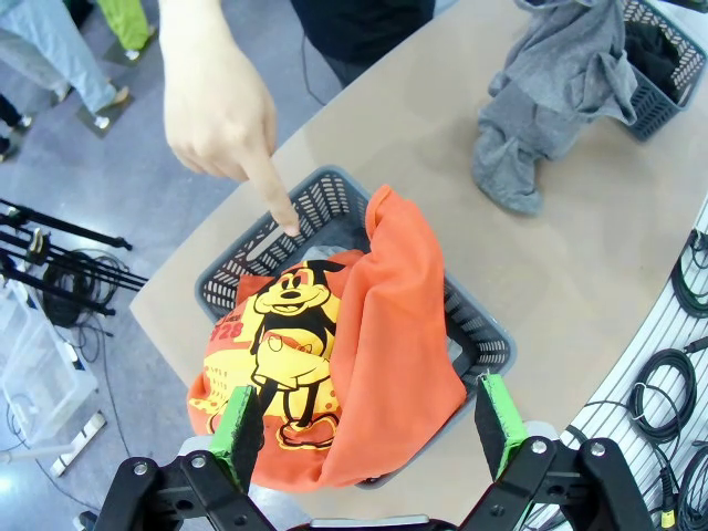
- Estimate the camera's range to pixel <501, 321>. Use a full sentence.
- Pixel <501, 321> lies at roughly 0.515 m from the camera.
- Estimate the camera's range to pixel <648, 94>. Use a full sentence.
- Pixel <648, 94> lies at roughly 0.451 m from the camera.
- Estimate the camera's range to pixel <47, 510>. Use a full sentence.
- Pixel <47, 510> lies at roughly 1.348 m from the camera.
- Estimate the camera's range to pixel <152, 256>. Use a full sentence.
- Pixel <152, 256> lies at roughly 1.559 m from the camera.
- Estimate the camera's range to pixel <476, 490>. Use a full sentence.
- Pixel <476, 490> lies at roughly 0.470 m from the camera.
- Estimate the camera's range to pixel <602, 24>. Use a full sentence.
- Pixel <602, 24> lies at roughly 0.270 m from the camera.
